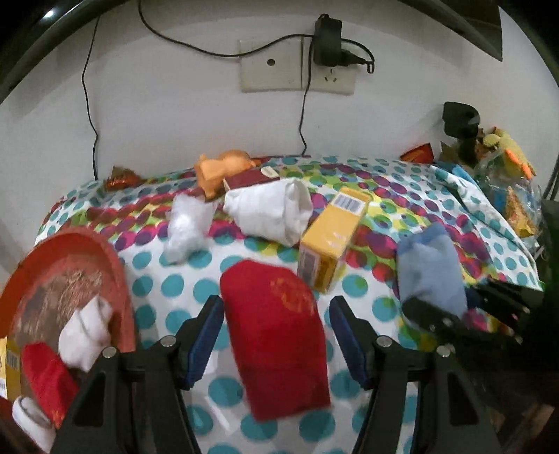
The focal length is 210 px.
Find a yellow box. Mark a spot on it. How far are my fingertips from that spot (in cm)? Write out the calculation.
Where the fingertips would meet: at (275, 297), depth ~ 13.1 cm
Yellow box: at (327, 238), depth ~ 14.6 cm
Forward = object depth - fingertip depth = 14.6 - 13.1 = 1.5 cm
Right of the fingertips ~ 3.6 cm
Down from the fingertips ~ -3.7 cm
Total distance = sqrt(forward**2 + right**2 + down**2) = sqrt(1.5**2 + 3.6**2 + (-3.7)**2) = 5.4 cm
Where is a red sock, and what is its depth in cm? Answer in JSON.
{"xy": [276, 331], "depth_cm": 10.4}
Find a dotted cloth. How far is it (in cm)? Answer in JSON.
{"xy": [412, 196], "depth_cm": 27.2}
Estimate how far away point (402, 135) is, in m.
0.317
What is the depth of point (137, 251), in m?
0.202
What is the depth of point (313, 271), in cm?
15.8
